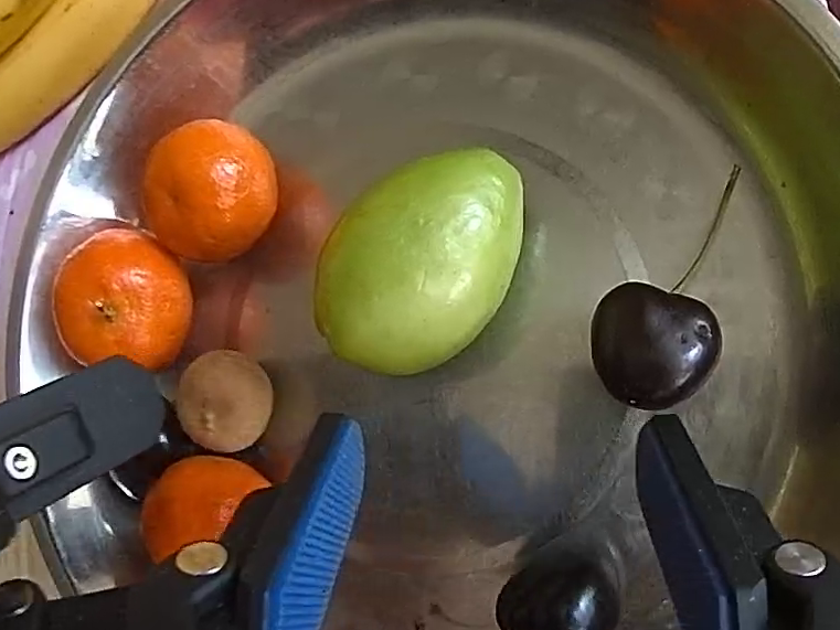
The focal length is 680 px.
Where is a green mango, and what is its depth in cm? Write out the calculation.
Location: (415, 266)
Edges: (358, 364), (487, 149)
Size in the image = √((487 − 358)² + (364 − 149)²) = 251 px
Real size ≈ 5.2 cm
Depth = focal length × real size / size in the image = 680 × 5.2 / 251 = 14.1 cm
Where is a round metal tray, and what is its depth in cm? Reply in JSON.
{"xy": [581, 28], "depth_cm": 16.8}
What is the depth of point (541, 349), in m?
0.15
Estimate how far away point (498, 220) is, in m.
0.14
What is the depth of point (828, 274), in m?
0.14
